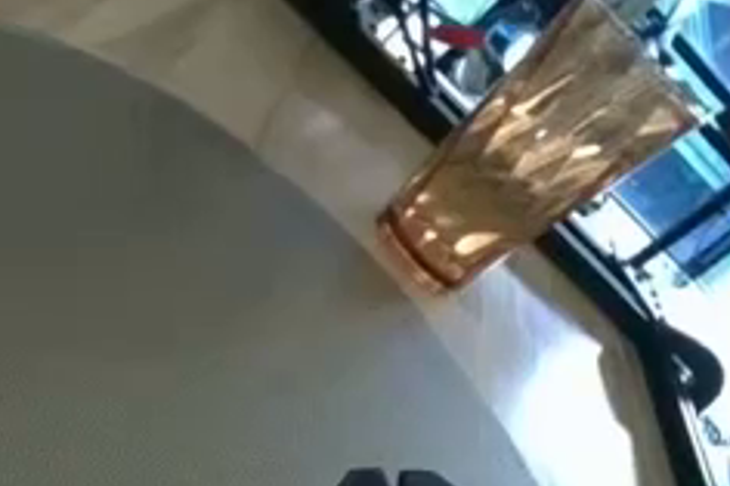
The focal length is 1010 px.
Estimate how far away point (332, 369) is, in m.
0.41
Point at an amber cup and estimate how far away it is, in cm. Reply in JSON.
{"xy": [589, 109], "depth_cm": 47.4}
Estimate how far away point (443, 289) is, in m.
0.56
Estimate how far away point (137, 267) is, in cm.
35.5
